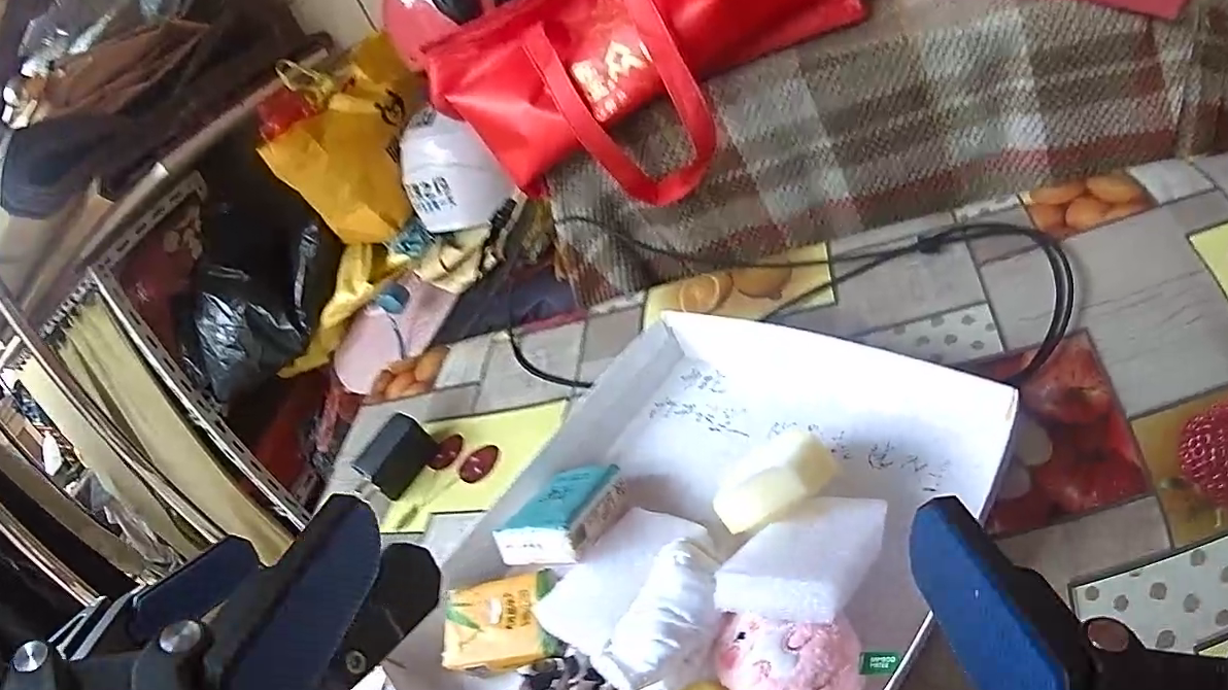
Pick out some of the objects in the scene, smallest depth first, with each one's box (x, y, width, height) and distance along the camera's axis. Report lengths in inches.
- white foam block: [715, 497, 172, 127], 9.5 in
- yellow sponge: [713, 429, 124, 107], 11.2 in
- white foam block: [533, 507, 179, 150], 11.6 in
- teal small box: [492, 464, 134, 102], 12.4 in
- white helmet: [401, 107, 114, 127], 29.1 in
- yellow plastic bag: [259, 34, 162, 211], 29.3 in

